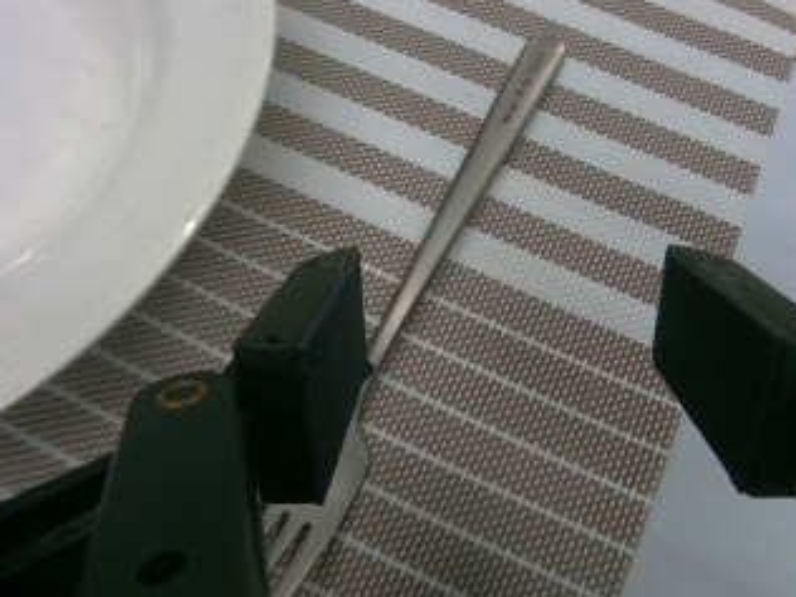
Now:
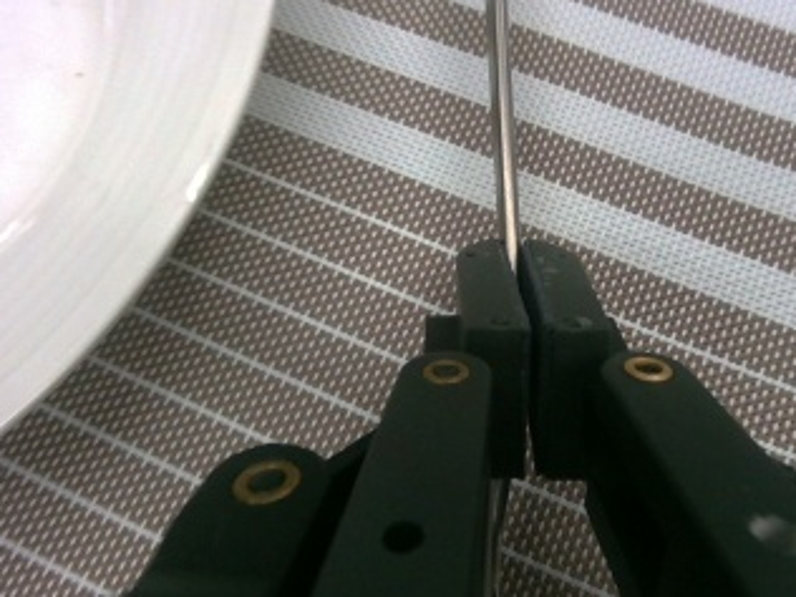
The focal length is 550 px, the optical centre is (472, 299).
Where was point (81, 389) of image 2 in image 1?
[84, 373]
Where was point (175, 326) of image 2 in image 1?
[165, 326]
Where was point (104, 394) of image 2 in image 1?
[102, 378]
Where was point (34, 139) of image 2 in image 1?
[64, 174]
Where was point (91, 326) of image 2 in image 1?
[112, 312]
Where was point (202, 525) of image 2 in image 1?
on the gripper
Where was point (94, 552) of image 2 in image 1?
hidden
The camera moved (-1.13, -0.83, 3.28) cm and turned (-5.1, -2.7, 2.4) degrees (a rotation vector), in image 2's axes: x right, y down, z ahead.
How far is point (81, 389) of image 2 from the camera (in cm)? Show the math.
Same point in image 1: (84, 373)
Lens distortion: small
Without the rotation = (84, 373) rotated by (5.1, 2.7, -2.4) degrees = (127, 337)
Disparity in y = 337 - 389 = -52 px
Pixels from centre = 337 - 299 = 38 px
Depth = (focal length · move down - pixels from centre · move ahead) / disparity = (550 · (-0.83) - 38 · 3.28) / (-52) = (-456.5 - 124.64) / (-52) = -581.14 / (-52) = 11.2 cm
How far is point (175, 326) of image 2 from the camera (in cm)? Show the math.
Same point in image 1: (165, 326)
Lens distortion: small
Without the rotation = (165, 326) rotated by (5.1, 2.7, -2.4) degrees = (199, 289)
Disparity in y = 289 - 326 = -37 px
Pixels from centre = 289 - 299 = -10 px
Depth = (focal length · move down - pixels from centre · move ahead) / disparity = (550 · (-0.83) - (-10) · 3.28) / (-37) = (-456.5 - (-32.8)) / (-37) = -423.7 / (-37) = 11.5 cm
